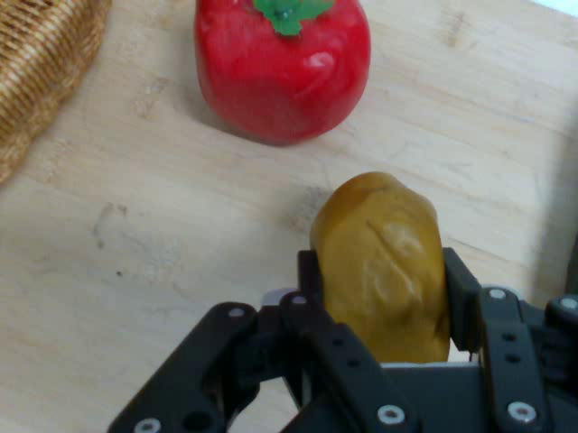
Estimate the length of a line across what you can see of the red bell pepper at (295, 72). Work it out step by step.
True span ≈ 7.0 cm
Edge pixels: (198, 72), (368, 72)
Span in the image = 368 − 198 = 170 px
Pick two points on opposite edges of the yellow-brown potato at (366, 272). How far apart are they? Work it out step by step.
True span ≈ 3.9 cm
Edge pixels: (322, 279), (443, 261)
Span in the image = √((443 − 322)² + (279 − 261)²) = 122 px
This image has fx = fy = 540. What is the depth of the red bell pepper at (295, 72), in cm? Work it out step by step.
Distance = focal length × true span / span in the image = 540 × 7.0 / 170 = 22.2 cm
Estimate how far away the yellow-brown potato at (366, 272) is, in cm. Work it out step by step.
Distance = focal length × true span / span in the image = 540 × 3.9 / 122 = 17.3 cm
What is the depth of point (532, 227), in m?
0.252
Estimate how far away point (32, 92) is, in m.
0.230
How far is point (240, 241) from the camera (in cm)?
24.5
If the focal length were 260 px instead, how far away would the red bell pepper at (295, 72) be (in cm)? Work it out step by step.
Distance = focal length × true span / span in the image = 260 × 7.0 / 170 = 10.7 cm
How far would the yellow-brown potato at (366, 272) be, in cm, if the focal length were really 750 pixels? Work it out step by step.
Distance = focal length × true span / span in the image = 750 × 3.9 / 122 = 24.0 cm
